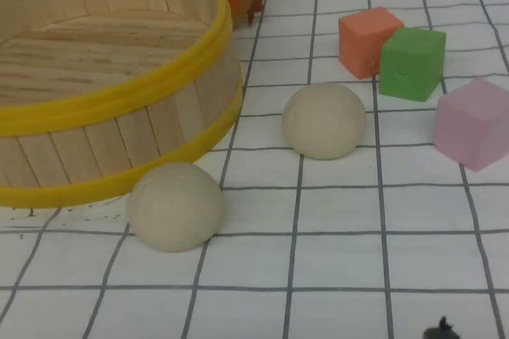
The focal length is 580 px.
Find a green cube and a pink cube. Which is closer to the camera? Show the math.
Green cube: pixel (411, 62), depth ~ 38.0 cm
Pink cube: pixel (479, 124), depth ~ 31.8 cm
Comparison: 31.8 < 38.0
Answer: pink cube
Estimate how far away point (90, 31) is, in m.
0.46
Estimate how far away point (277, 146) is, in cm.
37.8
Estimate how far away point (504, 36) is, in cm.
43.1
